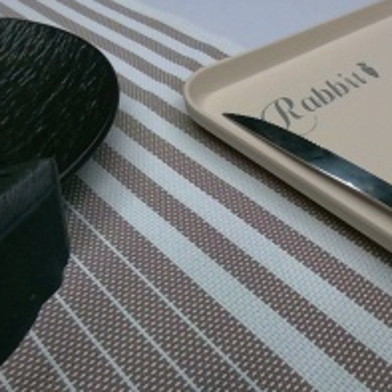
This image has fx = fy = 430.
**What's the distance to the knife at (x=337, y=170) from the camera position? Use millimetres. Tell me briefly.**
It's roughly 185 mm from the lens.

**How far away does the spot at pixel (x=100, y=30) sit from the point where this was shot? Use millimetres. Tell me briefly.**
Its depth is about 309 mm.

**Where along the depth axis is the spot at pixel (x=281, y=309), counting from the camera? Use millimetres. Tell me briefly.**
Approximately 141 mm.

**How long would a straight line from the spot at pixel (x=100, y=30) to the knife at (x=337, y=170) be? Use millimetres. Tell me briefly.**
Roughly 207 mm in a straight line.

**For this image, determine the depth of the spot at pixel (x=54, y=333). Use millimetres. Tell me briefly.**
The depth is 137 mm.

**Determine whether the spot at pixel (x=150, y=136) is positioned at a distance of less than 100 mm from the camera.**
nope

